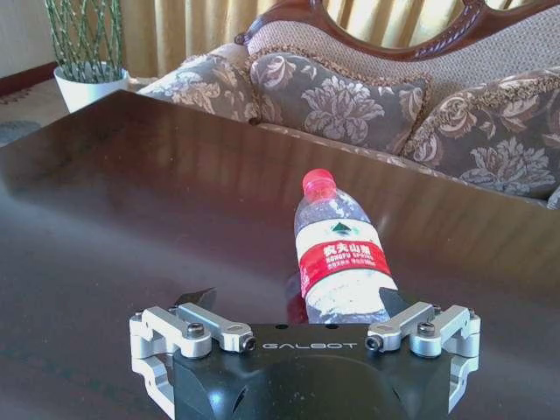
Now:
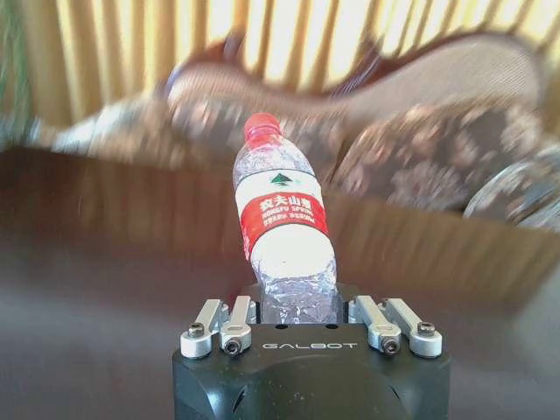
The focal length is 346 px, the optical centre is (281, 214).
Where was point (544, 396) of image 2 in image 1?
out of view
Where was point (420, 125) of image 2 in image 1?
[514, 97]
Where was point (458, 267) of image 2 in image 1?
[524, 257]
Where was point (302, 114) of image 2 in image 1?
[383, 73]
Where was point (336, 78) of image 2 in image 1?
[427, 33]
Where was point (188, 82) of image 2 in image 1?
[269, 31]
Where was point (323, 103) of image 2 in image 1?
[408, 60]
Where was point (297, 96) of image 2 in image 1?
[381, 50]
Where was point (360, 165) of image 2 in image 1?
[438, 134]
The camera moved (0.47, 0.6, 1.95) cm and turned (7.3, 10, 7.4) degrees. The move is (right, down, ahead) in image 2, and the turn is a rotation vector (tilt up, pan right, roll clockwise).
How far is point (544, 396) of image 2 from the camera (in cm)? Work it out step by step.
In image 1: out of view, so can't triangulate
Depth ≈ 25.2 cm
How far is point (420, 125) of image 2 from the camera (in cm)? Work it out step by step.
In image 1: (514, 97)
Lens distortion: small
Corrected for the turn = (514, 97) rotated by (-7.3, -10, -7.4) degrees = (417, 131)
Shift in y = 131 − 125 = 6 px, too small to triangulate
Depth ≈ 132.3 cm
